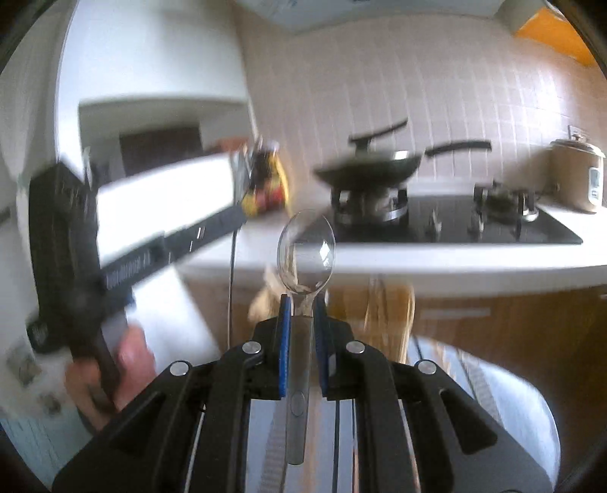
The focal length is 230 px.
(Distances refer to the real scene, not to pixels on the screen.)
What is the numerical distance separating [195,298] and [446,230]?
70.8 cm

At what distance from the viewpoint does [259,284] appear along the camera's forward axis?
494 millimetres

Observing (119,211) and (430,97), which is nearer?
(119,211)

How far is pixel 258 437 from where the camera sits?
238mm

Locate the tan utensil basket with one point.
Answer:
(383, 314)

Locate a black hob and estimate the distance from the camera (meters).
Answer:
[474, 224], 0.396 meters

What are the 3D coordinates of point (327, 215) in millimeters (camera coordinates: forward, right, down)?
(700, 74, -97)

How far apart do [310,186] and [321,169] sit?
43.9cm

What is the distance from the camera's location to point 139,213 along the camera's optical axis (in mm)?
495

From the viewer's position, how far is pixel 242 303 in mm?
561

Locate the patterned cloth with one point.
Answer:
[504, 402]

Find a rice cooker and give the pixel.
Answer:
(578, 175)

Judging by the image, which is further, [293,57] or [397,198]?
[293,57]

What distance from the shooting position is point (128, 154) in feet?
2.372

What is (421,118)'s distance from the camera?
0.690 metres

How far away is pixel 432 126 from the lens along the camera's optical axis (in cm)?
68.5

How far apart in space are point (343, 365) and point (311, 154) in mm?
951

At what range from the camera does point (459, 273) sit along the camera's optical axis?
0.312 metres

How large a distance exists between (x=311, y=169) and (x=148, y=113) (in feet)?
2.297

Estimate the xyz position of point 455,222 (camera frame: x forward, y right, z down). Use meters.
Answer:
(0.470, 0.366, -0.060)

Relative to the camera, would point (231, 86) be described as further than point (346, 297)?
Yes
